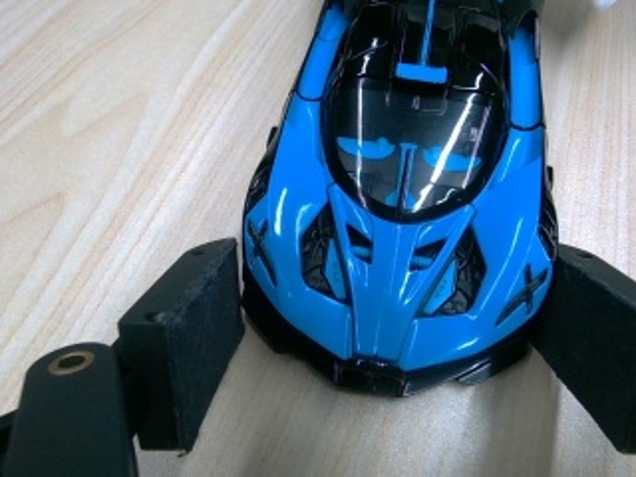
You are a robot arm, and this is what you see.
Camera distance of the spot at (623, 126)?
Approx. 13 cm
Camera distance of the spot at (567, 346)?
Approx. 8 cm
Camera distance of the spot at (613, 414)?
Approx. 7 cm
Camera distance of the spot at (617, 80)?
Approx. 14 cm
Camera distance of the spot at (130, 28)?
Approx. 16 cm
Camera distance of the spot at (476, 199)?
Approx. 8 cm
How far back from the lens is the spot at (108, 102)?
Approx. 14 cm
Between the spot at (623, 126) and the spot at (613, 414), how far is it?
Approx. 10 cm
